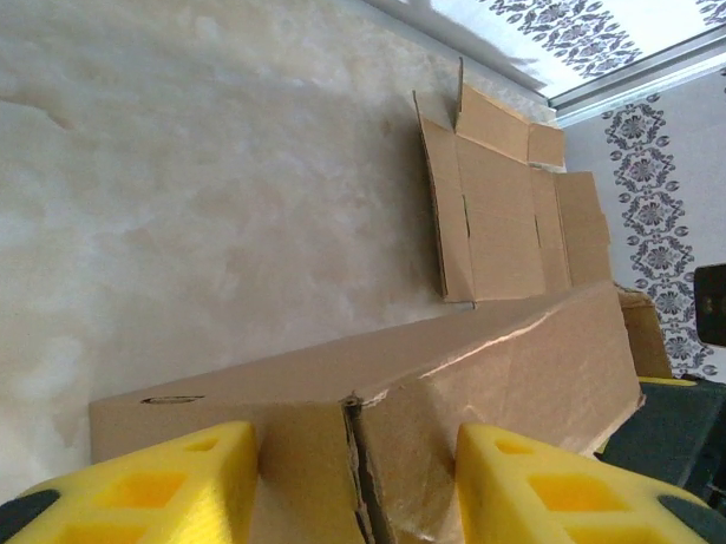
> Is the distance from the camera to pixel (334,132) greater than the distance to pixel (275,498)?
yes
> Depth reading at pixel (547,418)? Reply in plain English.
The z-distance from the camera to pixel (547,418) is 12.8 centimeters.
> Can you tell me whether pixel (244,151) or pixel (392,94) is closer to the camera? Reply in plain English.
In the depth comparison of pixel (244,151) and pixel (392,94), the closer one is pixel (244,151).
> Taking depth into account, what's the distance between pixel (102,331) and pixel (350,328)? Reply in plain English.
Straight-line distance, pixel (102,331) to pixel (350,328): 14.2 centimeters.
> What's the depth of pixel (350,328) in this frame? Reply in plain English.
The distance between the lens and pixel (350,328) is 28.7 centimeters.
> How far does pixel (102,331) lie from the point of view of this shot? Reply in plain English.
The camera is separated from pixel (102,331) by 18.7 centimeters.
